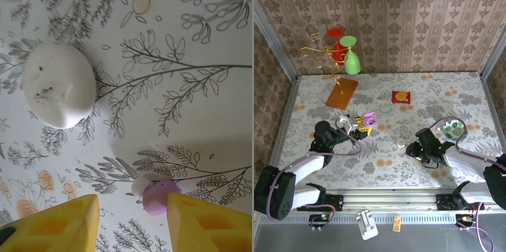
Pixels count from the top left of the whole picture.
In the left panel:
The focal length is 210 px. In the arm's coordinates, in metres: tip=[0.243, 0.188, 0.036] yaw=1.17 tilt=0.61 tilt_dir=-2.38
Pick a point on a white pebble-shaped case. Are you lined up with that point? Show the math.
White pebble-shaped case: at (60, 84)
Spot straight below the gripper: (149, 189)
Gap right in the picture ≈ -0.044 m
Gap up in the picture ≈ 0.054 m
Picture right, in the arm's axes = (cos(yaw), sin(yaw)) = (cos(1.17), sin(1.17)) = (0.390, 0.921)
Picture up, in the arm's axes = (-sin(yaw), cos(yaw)) = (-0.921, 0.390)
Move = gap right * picture right + gap up * picture up = -0.044 * (0.390, 0.921) + 0.054 * (-0.921, 0.390) = (-0.067, -0.019) m
Target = tip + move = (0.243, 0.188) + (-0.067, -0.019) = (0.176, 0.169) m
Distance to move = sqrt((-0.067)^2 + (-0.019)^2) = 0.070 m
Lined up (within 0.02 m)? 0.070 >= 0.02, so no
